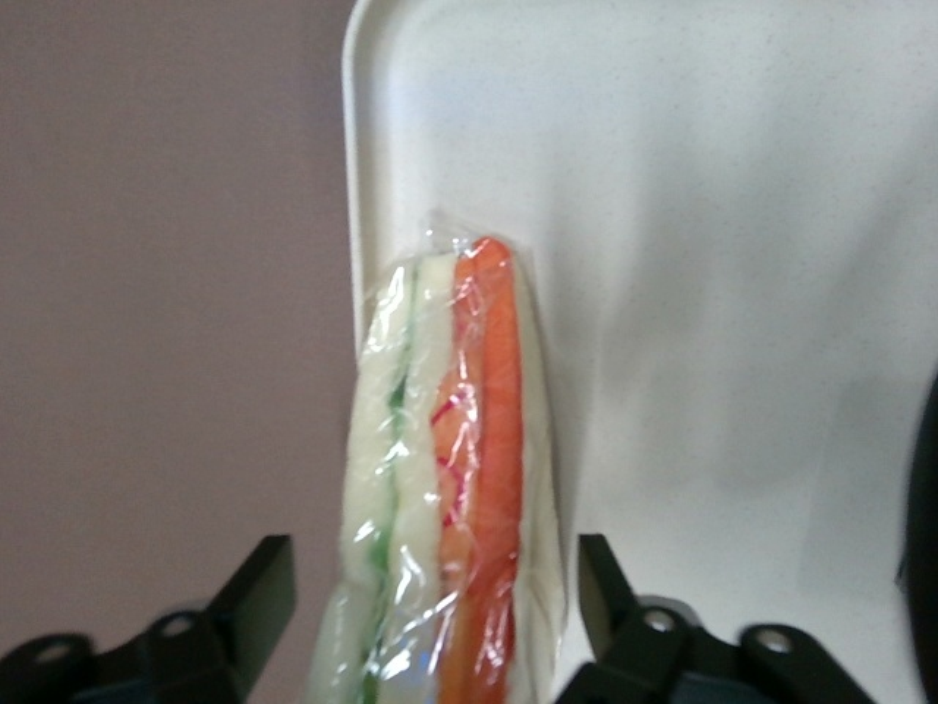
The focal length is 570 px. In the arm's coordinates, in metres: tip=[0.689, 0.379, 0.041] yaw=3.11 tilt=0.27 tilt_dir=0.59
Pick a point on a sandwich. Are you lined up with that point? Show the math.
Sandwich: pixel (447, 484)
Going straight down, the gripper lands at: (440, 546)
Error right in the picture ≈ 0.004 m
Error up in the picture ≈ 0.022 m
Picture right, in the arm's axes = (cos(yaw), sin(yaw)) = (cos(3.11), sin(3.11)) = (-1.000, 0.032)
Picture up, in the arm's axes = (-sin(yaw), cos(yaw)) = (-0.032, -1.000)
Move = error right × picture right + error up × picture up = 0.004 × (-1.000, 0.032) + 0.022 × (-0.032, -1.000) = (-0.005, -0.022) m
Target = tip + move = (0.689, 0.379) + (-0.005, -0.022) = (0.684, 0.357) m
Length of the move = √((-0.005)² + (-0.022)²) = 0.023 m
Lined up (within 0.02 m)? 0.023 ≥ 0.02, so no
